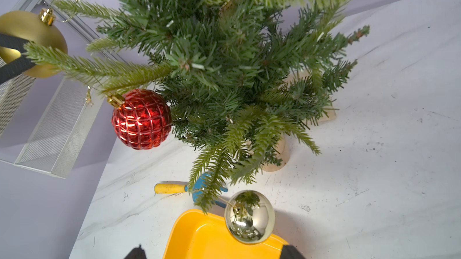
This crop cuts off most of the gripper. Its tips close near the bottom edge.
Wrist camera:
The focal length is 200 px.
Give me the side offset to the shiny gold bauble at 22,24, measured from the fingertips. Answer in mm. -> Left by 184 millimeters
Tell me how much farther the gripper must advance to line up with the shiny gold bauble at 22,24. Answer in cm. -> Around 15.2 centimeters
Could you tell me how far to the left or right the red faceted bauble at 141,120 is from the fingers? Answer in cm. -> Left by 6.5 centimeters
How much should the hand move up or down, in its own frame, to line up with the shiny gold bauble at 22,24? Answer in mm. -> Up by 103 millimeters
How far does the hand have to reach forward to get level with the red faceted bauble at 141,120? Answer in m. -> Around 0.107 meters
